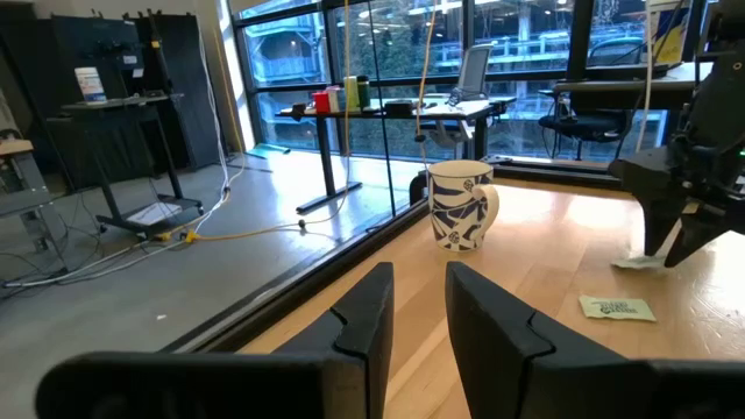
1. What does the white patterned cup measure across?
About 8.8 cm, judging by the image.
